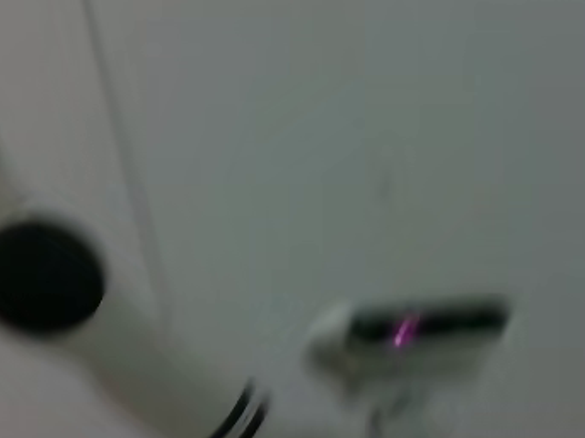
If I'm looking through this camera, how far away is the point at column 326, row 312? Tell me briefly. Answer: 1.50 m or so.
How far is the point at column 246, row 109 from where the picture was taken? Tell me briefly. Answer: Close to 1.50 m.
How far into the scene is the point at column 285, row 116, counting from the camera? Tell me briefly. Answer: Roughly 1.49 m.
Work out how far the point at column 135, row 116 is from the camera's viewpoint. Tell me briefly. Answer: 1.54 m.
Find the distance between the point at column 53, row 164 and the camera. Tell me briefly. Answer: Estimated at 1.56 m.
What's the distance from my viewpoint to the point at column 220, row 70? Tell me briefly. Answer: Estimated at 1.51 m.
